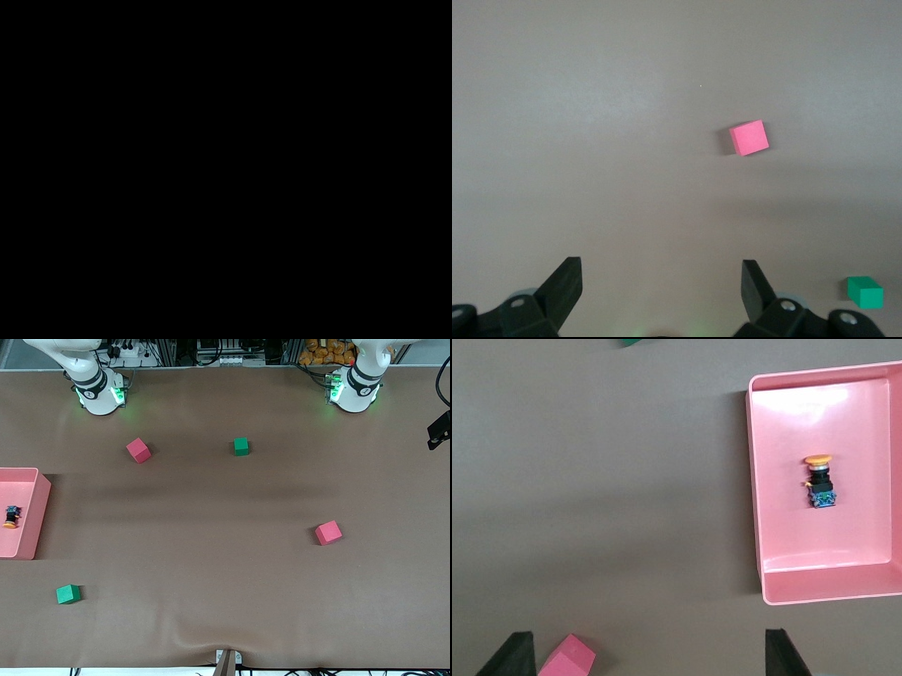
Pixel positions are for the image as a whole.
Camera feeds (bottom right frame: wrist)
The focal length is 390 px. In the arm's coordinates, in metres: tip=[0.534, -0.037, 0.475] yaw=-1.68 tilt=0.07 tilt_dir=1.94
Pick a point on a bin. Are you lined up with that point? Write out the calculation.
Bin: at (757, 494)
Spot straight below the gripper: (684, 486)
Error right in the picture ≈ 0.103 m
Error up in the picture ≈ 0.001 m
Picture right, in the arm's axes = (cos(yaw), sin(yaw)) = (cos(-1.68), sin(-1.68)) = (-0.109, -0.994)
Picture up, in the arm's axes = (-sin(yaw), cos(yaw)) = (0.994, -0.109)
Move = error right · picture right + error up · picture up = 0.103 · (-0.109, -0.994) + 0.001 · (0.994, -0.109) = (-0.010, -0.102) m
Target = tip + move = (0.534, -0.037) + (-0.010, -0.102) = (0.524, -0.139) m
Distance to move = √((-0.010)² + (-0.102)²) = 0.102 m
Lined up (within 0.02 m)? 0.102 ≥ 0.02, so no
